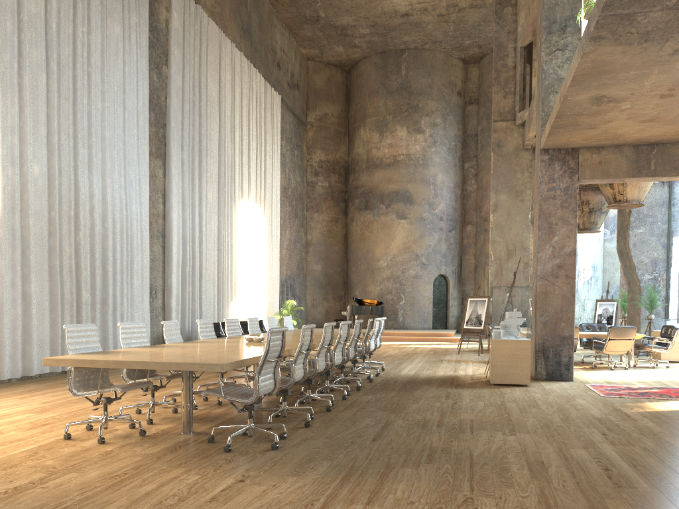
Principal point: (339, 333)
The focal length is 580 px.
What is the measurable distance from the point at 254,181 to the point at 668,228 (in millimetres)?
11841

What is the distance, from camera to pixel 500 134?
16443mm

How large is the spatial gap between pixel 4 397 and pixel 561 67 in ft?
31.9

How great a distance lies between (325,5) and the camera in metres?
20.0

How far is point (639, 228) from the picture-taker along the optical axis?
15.3 m

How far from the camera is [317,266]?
24946 mm

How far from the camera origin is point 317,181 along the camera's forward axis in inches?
976

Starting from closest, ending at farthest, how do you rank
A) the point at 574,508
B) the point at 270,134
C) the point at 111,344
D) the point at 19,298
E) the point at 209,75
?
the point at 574,508 → the point at 19,298 → the point at 111,344 → the point at 209,75 → the point at 270,134

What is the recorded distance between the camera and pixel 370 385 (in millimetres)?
9013

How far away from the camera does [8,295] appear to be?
8.73 metres

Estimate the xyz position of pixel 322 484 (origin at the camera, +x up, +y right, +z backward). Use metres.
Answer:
(-1.02, -0.11, -3.92)

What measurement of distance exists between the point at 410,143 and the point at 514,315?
9243 mm

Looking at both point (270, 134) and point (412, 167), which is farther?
point (412, 167)

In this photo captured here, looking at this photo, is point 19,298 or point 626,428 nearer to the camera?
point 626,428

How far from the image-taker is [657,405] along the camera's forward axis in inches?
287

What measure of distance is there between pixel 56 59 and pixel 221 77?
6.84m

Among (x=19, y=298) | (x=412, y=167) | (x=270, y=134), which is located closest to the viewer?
(x=19, y=298)

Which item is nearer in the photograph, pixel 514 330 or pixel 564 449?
pixel 564 449

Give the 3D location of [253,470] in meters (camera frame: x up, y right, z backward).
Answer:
(-1.00, -0.63, -4.26)

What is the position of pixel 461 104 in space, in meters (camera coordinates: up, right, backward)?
(9.57, 5.09, -24.35)

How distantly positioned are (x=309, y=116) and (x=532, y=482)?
23.0 m

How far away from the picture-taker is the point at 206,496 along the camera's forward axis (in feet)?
12.0

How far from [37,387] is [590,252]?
20475mm
